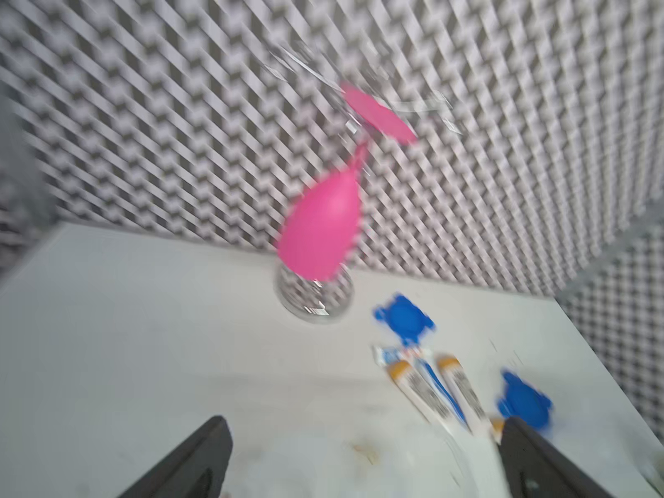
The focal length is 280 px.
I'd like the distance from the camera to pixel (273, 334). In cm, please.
44.5 cm

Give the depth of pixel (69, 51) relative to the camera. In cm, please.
40.0 cm

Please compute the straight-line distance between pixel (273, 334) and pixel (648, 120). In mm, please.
749 mm

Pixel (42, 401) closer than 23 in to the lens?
Yes

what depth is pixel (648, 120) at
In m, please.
0.476 m

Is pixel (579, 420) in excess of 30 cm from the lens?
Yes

